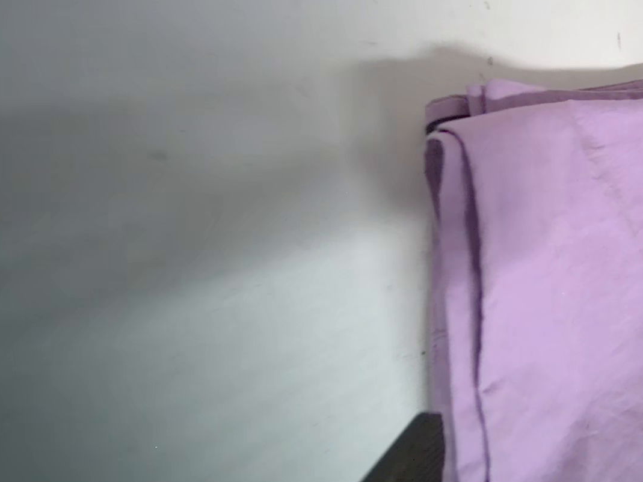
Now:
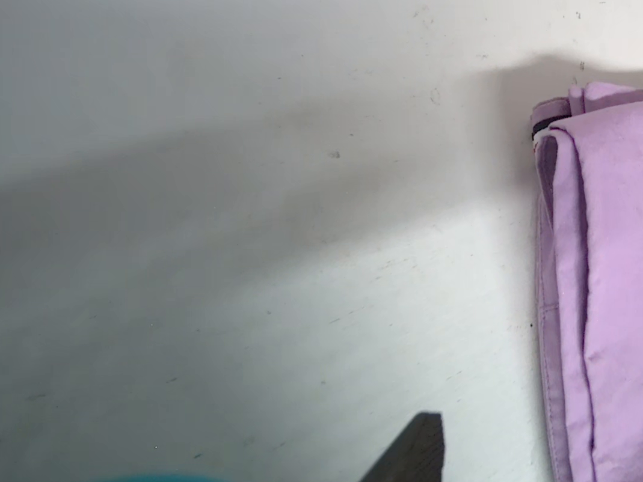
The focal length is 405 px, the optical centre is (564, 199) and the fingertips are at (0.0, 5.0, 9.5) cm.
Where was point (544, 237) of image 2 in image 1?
[436, 253]
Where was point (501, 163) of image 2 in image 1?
[388, 168]
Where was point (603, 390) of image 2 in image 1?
[500, 424]
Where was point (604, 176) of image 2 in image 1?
[502, 185]
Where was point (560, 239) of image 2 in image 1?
[449, 257]
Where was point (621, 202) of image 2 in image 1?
[523, 213]
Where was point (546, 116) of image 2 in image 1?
[440, 115]
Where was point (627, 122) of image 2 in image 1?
[530, 126]
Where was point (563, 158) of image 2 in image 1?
[451, 166]
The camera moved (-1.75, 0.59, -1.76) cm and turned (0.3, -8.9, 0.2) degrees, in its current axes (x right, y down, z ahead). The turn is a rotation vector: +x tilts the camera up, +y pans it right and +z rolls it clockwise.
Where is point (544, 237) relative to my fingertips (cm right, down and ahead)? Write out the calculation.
In image 1: (436, 253)
Lens distortion: small
With the camera's turn undone = (436, 253) rotated by (-0.3, 8.9, -0.2) degrees = (503, 254)
Disparity in x = 503 - 544 = -41 px
Pixels from centre = 503 - 564 = -61 px
Depth = (focal length · move right - pixels from centre · move ahead) / disparity = (405 · (-1.75) - (-61) · (-1.76)) / (-41) = (-708.75 - 107.36) / (-41) = -816.11 / (-41) = 19.9 cm
Right of the camera ≈ -1.0 cm
Down from the camera ≈ 1.7 cm
From the fingertips = (right, down, depth) - fingertips = (-1.0, 1.7, 19.9) - (0.0, 5.0, 9.5) = (-1.0, -3.3, 10.4) cm
Between the fingers? no
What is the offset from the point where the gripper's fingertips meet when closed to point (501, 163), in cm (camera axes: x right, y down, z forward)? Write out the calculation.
In image 1: (388, 168)
Lens distortion: small
With the camera's turn undone = (388, 168) rotated by (-0.3, 8.9, -0.2) degrees = (459, 172)
Disparity in x = 459 - 501 = -42 px
Pixels from centre = 459 - 564 = -105 px
Depth = (focal length · move right - pixels from centre · move ahead) / disparity = (405 · (-1.75) - (-105) · (-1.76)) / (-42) = (-708.75 - 184.8) / (-42) = -893.55 / (-42) = 21.3 cm
Right of the camera = (x - centre x) · depth / focal length = (501 - 564) · 21.3 / 405 = -3.3 cm
Down from the camera = (y - centre y) · depth / focal length = (163 - 199) · 21.3 / 405 = -1.9 cm
From the fingertips = (right, down, depth) - fingertips = (-3.3, -1.9, 21.3) - (0.0, 5.0, 9.5) = (-3.3, -6.9, 11.8) cm
Between the fingers? no
